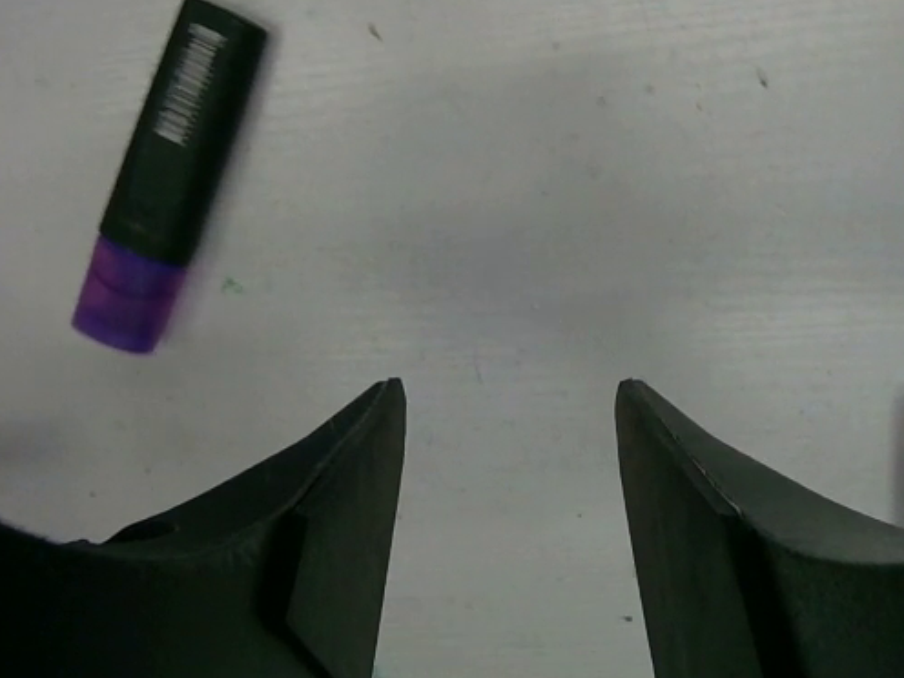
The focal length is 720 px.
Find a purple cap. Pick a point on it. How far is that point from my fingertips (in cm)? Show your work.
Where the fingertips would meet: at (509, 369), depth ≈ 14.9 cm
Purple cap: at (130, 290), depth ≈ 20.7 cm
Forward = object depth − fingertip depth = 20.7 − 14.9 = 5.8 cm
Right of the fingertips ≈ -11.1 cm
Down from the fingertips ≈ -1.6 cm
Straight-line distance = √(forward² + right² + down²) = √(5.8² + (-11.1)² + (-1.6)²) = 12.6 cm
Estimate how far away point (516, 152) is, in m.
0.204
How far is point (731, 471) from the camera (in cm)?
9.7
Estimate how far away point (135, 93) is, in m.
0.208
